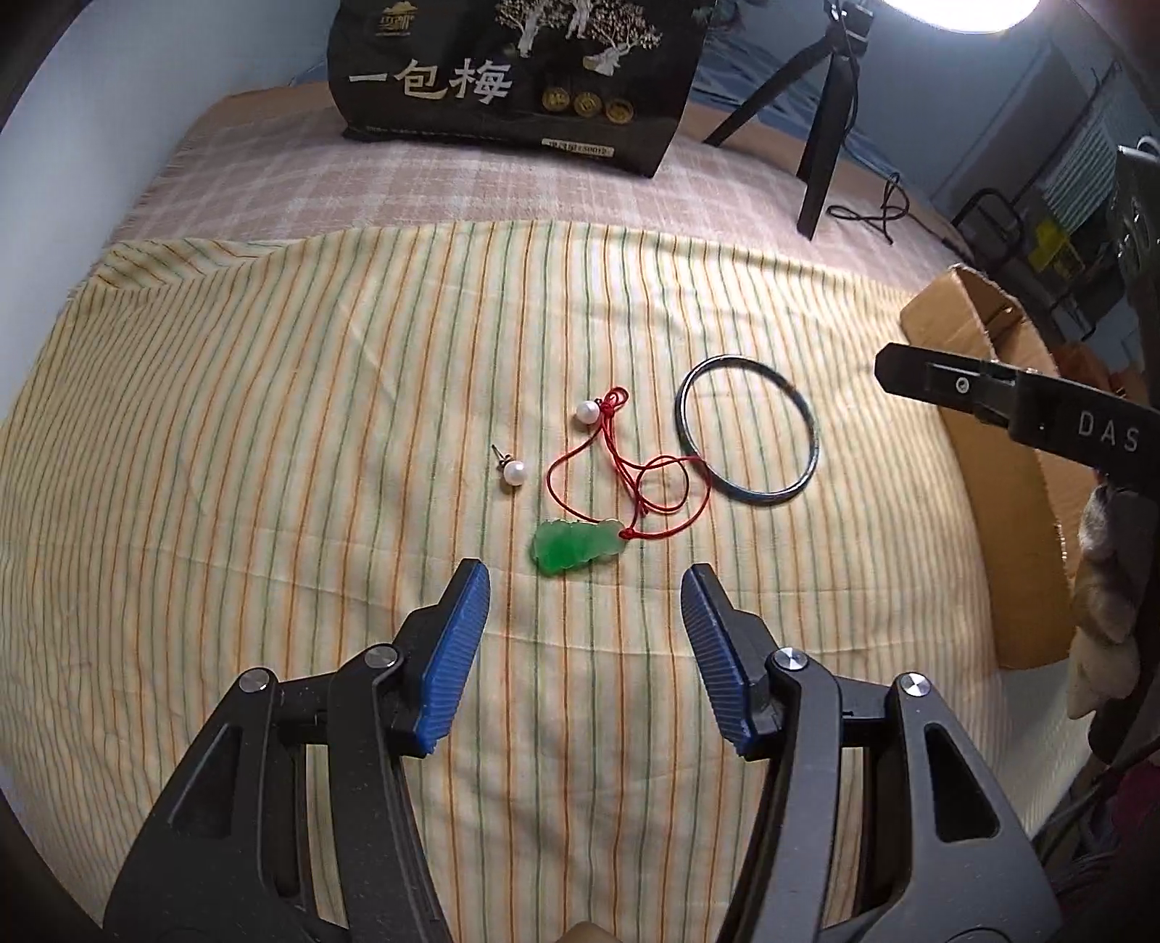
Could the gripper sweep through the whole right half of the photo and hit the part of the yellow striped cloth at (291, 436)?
no
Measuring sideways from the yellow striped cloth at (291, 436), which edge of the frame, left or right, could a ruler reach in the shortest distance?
left
